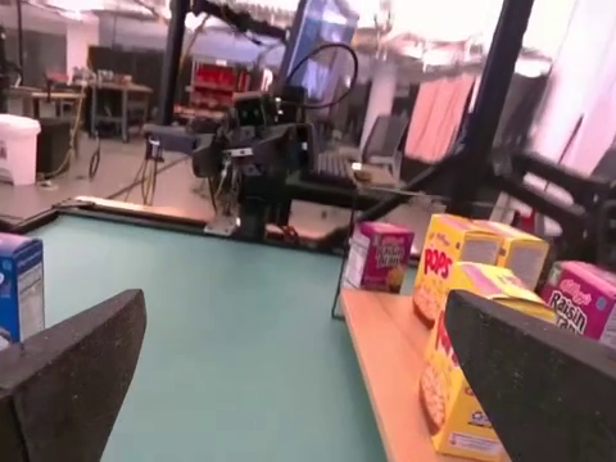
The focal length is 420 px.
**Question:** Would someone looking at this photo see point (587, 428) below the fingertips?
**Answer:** Yes.

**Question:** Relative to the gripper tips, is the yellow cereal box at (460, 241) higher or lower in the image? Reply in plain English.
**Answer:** The yellow cereal box at (460, 241) is higher in the image.

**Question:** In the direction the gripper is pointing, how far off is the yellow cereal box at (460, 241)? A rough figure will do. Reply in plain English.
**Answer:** Roughly 31 centimetres.

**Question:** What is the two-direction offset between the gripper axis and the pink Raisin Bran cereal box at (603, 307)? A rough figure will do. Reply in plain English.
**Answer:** Move the gripper 24 centimetres right and 10 centimetres down.

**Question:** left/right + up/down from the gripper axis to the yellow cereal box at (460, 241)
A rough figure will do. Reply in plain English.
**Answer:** The alignment correction needed for the yellow cereal box at (460, 241) in the gripper's own frame is 20 centimetres right and 10 centimetres down.

